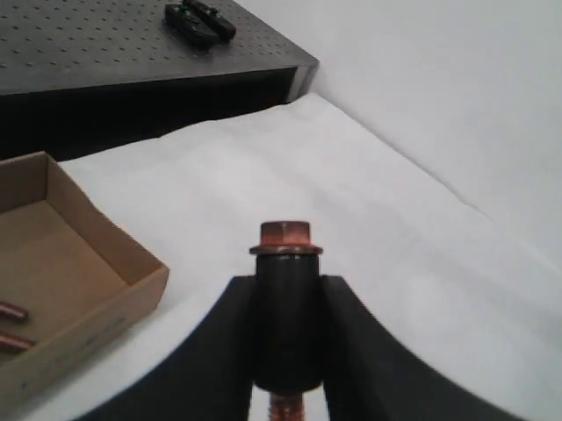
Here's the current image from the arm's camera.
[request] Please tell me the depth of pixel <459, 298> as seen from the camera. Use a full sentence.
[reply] The depth of pixel <459, 298> is 507 mm.
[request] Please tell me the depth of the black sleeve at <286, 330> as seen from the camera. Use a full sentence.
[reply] The depth of the black sleeve at <286, 330> is 105 mm.
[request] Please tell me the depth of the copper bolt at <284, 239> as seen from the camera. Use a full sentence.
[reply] The depth of the copper bolt at <284, 239> is 114 mm.
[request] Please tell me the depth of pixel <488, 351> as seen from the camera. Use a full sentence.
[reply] The depth of pixel <488, 351> is 458 mm.
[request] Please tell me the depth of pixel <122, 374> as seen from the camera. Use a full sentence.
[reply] The depth of pixel <122, 374> is 303 mm.
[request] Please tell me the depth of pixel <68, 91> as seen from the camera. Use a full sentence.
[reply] The depth of pixel <68, 91> is 464 mm.
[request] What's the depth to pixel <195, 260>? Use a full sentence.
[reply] The camera is separated from pixel <195, 260> by 407 mm.
